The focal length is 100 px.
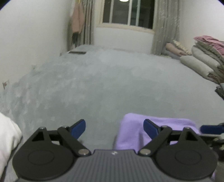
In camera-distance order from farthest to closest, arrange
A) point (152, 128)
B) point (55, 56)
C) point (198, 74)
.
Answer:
point (55, 56) > point (198, 74) > point (152, 128)

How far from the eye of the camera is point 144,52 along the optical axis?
2374 mm

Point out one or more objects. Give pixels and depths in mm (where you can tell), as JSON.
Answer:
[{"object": "white cloth", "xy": [8, 134]}, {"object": "wide grey bed cover", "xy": [112, 84], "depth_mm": 371}, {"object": "curtained window", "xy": [127, 13]}]

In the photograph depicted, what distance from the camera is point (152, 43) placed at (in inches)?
88.68

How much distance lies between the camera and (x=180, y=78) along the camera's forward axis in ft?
1.843

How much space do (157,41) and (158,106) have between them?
95.53 inches

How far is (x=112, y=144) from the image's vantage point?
0.171 meters

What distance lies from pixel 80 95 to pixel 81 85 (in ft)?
0.212

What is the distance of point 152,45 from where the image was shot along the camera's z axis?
2244mm

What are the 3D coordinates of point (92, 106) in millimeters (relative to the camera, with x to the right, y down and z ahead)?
(-54, 25, 255)

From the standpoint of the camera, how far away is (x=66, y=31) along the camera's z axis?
1.789m

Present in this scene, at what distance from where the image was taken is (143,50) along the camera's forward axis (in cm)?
235.0

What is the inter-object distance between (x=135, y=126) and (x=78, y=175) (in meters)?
0.129

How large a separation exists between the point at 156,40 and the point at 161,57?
3.959 feet

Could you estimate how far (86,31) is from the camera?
1922mm

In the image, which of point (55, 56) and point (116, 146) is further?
point (55, 56)

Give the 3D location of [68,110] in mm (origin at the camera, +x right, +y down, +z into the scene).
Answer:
(-110, 32, 230)

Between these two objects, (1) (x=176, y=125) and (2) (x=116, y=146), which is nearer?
(2) (x=116, y=146)
